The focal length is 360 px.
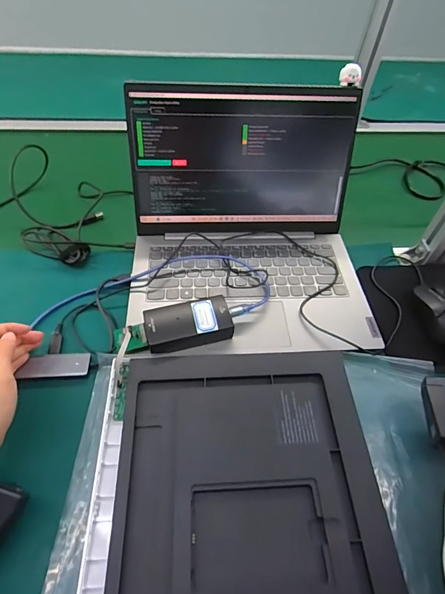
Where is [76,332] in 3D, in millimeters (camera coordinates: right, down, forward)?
(-186, 45, 463)

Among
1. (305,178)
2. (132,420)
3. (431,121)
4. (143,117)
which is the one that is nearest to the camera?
(132,420)

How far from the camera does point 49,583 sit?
1.024ft

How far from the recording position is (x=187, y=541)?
0.317m

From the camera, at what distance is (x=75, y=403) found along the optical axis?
1.352ft

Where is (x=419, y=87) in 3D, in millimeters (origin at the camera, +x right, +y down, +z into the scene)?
(578, -614, 1064)

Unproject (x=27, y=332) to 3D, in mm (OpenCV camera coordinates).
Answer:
(-220, 41, 410)

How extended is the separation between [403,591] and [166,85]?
593 millimetres

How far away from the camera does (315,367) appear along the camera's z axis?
0.423 metres

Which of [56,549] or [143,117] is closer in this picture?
[56,549]

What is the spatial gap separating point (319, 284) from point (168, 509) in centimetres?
34.1

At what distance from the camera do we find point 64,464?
0.371 m

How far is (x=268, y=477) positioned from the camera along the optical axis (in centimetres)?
35.3

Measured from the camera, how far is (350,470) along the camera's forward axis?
35.6 cm

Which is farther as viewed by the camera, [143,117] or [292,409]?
[143,117]

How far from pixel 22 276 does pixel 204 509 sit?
1.255 ft

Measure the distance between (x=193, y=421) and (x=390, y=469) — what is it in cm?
21.8

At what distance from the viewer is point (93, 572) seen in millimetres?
317

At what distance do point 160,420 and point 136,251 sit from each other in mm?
263

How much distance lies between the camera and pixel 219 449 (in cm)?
36.7

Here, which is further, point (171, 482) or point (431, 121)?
point (431, 121)

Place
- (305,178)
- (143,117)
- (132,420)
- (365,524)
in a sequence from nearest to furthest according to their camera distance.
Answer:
(365,524) < (132,420) < (143,117) < (305,178)

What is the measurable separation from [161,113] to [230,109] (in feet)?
0.309
